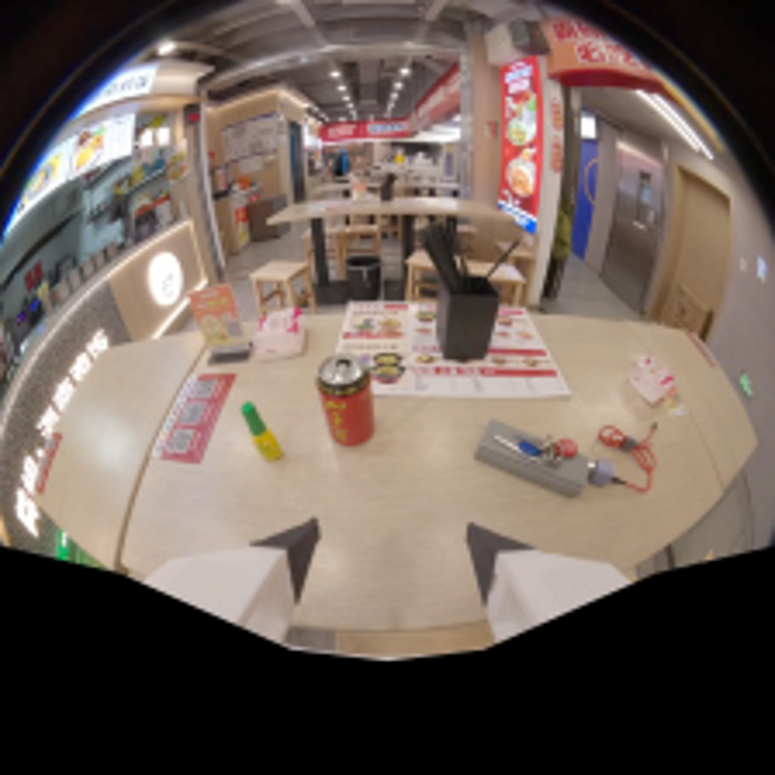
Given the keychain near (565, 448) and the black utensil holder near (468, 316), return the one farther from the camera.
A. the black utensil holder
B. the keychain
A.
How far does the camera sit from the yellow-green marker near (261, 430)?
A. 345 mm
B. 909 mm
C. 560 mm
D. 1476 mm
A.
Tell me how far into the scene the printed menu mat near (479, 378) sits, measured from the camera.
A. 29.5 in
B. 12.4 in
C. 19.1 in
C.
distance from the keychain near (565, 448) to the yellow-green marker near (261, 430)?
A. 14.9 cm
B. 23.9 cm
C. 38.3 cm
C.
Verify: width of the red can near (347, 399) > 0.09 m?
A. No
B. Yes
A.
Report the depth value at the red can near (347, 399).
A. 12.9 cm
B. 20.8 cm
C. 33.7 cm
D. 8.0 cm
C.
